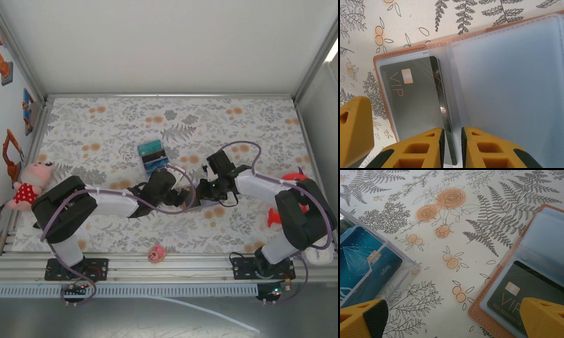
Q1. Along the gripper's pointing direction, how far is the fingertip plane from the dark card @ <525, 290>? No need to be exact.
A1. approx. 3 cm

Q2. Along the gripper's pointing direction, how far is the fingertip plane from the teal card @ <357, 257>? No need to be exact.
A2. approx. 4 cm

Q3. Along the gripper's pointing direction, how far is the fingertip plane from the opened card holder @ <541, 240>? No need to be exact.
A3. approx. 7 cm

